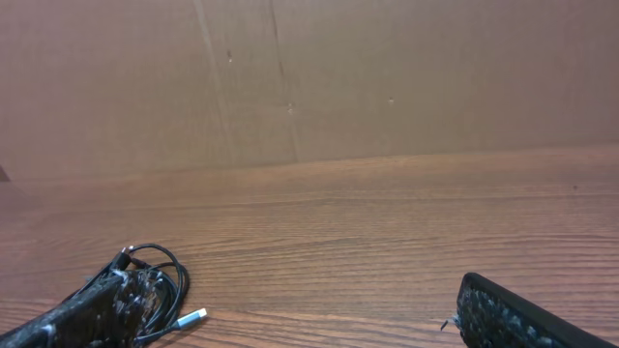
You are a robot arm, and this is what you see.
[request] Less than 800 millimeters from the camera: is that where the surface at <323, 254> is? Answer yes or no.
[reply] Yes
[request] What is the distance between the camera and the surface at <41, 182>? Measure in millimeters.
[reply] I'd estimate 817 millimeters.
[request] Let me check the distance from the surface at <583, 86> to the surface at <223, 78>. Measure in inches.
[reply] It's about 24.8 inches.
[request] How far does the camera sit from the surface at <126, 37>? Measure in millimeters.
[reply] 623 millimeters.
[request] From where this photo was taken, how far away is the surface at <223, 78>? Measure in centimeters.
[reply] Around 62.2 centimeters.
